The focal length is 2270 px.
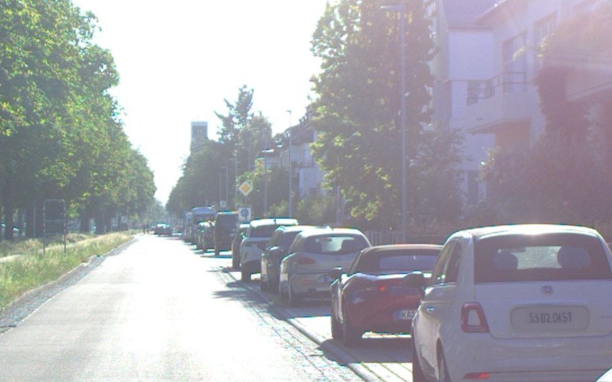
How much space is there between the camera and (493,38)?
243 feet

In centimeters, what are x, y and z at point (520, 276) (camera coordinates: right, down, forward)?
(165, 66, 1759)

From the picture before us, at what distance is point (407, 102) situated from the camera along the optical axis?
7360 cm

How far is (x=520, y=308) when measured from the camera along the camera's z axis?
17404mm

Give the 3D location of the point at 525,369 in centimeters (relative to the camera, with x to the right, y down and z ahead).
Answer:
(165, 134, 1722)

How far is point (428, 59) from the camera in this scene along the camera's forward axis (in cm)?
7335

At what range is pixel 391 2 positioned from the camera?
246 ft

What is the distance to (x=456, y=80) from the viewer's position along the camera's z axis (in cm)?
7527

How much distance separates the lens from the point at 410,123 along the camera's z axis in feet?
240

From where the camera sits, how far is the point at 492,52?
2912 inches

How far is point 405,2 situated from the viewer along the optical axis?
7379 cm

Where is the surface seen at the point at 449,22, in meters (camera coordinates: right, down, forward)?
(4.60, -5.38, 73.92)
